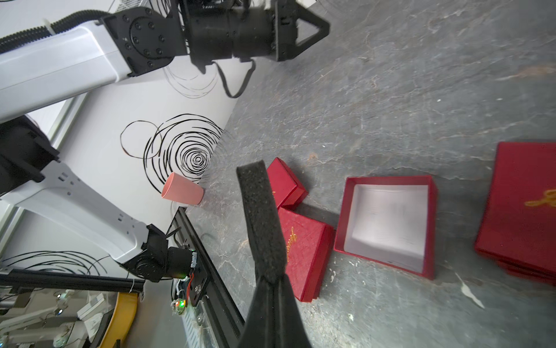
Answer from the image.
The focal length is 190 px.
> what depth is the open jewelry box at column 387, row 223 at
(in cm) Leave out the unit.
21.1
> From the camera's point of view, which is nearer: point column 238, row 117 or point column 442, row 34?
point column 442, row 34
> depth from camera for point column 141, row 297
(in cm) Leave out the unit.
67.8
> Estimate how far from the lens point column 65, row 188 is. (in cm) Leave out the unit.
29.4
